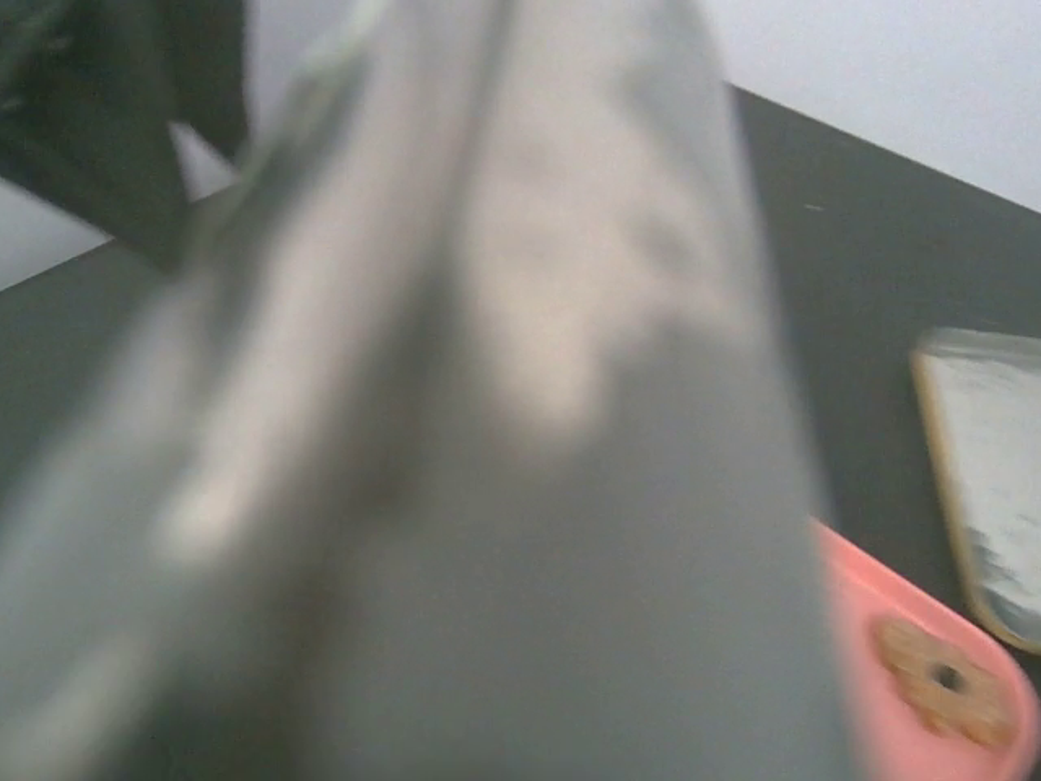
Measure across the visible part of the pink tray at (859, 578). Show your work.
Physical size ~ 6.1 cm
Edges: (843, 668), (988, 637)
Size in the image = sqrt((988 - 843)**2 + (668 - 637)**2) = 148 px
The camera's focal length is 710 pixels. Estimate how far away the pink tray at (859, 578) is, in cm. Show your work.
Depth = focal length * physical size / size in the image = 710 * 6.1 / 148 = 29.3 cm
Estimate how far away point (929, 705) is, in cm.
28.0
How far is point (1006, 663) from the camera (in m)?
0.288
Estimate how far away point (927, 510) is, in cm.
34.7
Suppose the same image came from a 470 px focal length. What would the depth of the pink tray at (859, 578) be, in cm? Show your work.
Depth = focal length * physical size / size in the image = 470 * 6.1 / 148 = 19.4 cm
